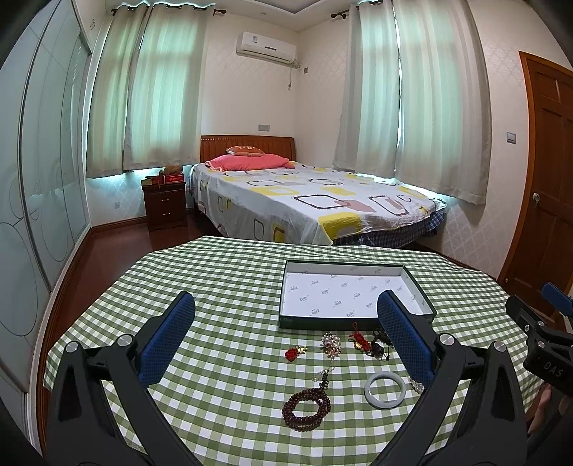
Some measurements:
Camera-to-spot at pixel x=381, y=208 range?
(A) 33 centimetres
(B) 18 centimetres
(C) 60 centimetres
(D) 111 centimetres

(D)

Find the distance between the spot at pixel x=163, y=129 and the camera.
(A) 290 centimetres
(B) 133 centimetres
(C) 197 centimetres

(C)

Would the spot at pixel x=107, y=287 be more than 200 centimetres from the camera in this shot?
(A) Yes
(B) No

(B)

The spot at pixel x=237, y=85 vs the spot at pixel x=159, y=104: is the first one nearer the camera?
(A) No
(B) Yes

(A)

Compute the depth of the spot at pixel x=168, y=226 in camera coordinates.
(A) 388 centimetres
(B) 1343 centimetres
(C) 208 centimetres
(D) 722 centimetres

(C)

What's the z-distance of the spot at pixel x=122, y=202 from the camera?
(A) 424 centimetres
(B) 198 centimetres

(B)

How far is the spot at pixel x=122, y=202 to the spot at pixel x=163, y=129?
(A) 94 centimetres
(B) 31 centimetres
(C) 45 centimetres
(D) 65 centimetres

(A)

